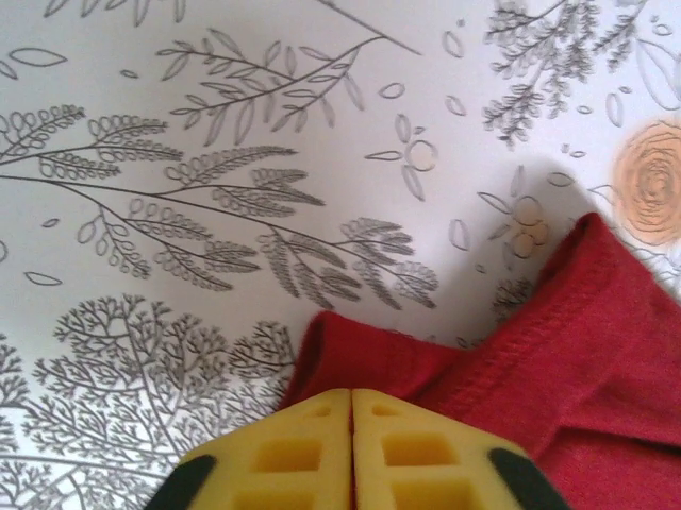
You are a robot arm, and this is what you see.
Is pixel (x=547, y=31) set back farther from the camera than pixel (x=445, y=478)? Reply YES or NO. Answer: YES
camera to pixel (x=628, y=321) distance pls Answer: about 4.4 inches
Please give distance of pixel (x=61, y=343) from pixel (x=445, y=478). Answer: about 3.3 inches
Depth estimate for pixel (x=227, y=203), please. Answer: about 3.7 inches
